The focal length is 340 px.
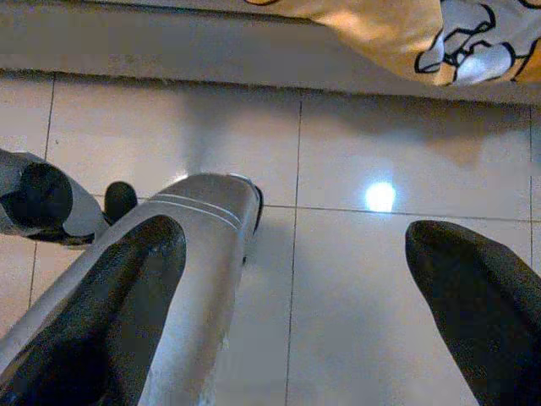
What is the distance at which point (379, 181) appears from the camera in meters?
0.69

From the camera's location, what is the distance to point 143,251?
78 millimetres

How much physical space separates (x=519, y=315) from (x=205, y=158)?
25.84 inches

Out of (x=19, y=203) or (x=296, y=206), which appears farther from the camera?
(x=296, y=206)

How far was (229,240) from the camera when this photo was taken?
7.77 inches

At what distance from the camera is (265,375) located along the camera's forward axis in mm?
678

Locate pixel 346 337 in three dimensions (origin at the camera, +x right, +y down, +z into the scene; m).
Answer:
(0.155, 0.268, 0.678)

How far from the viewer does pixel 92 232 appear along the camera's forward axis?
19.85 inches

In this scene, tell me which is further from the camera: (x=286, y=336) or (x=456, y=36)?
(x=286, y=336)

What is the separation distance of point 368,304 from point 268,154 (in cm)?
35.7

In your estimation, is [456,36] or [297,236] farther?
[297,236]

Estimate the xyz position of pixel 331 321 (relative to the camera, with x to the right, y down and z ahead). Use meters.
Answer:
(0.127, 0.238, 0.679)

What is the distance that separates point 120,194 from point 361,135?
1.581ft

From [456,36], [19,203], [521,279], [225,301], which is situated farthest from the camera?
[456,36]

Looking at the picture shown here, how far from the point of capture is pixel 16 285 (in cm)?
67.9

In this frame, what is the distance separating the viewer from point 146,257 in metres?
0.08

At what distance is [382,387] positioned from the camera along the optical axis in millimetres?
676

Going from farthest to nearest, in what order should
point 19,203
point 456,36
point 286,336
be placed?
point 286,336 → point 456,36 → point 19,203

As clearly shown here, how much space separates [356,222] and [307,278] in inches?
5.84

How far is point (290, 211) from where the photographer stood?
688 millimetres

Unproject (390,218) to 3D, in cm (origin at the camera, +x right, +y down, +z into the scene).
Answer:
(24.6, 3.5, 68.8)

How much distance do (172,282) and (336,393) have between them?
70.1cm

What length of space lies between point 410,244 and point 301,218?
0.59 metres
